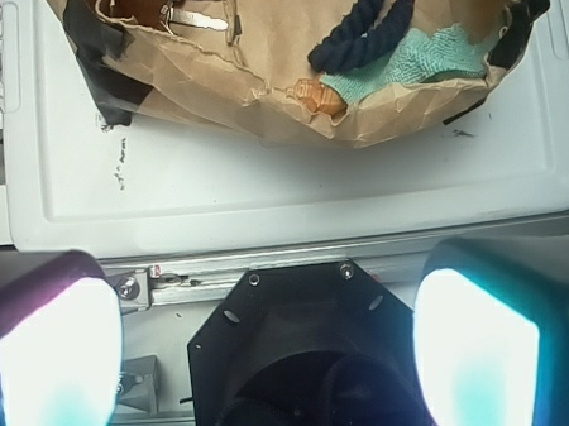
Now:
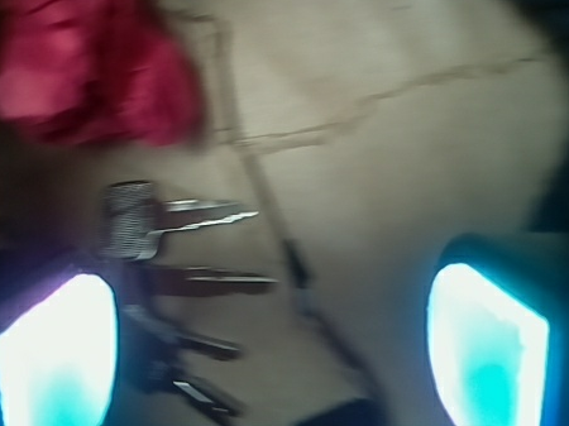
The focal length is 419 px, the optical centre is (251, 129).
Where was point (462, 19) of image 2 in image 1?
out of view
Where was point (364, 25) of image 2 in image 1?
out of view
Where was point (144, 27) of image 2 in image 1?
out of view
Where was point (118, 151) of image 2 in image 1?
out of view
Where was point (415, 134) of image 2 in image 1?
out of view
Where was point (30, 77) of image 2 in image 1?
out of view
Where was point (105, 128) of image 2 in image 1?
out of view
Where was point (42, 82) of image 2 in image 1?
out of view
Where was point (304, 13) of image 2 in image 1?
out of view
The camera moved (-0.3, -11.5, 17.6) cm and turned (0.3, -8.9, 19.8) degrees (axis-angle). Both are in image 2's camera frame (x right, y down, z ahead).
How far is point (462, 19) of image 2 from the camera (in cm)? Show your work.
In image 1: out of view, so can't triangulate
Depth: about 12.1 cm
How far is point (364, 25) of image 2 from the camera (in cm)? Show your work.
In image 1: out of view, so can't triangulate
Depth: about 12.7 cm
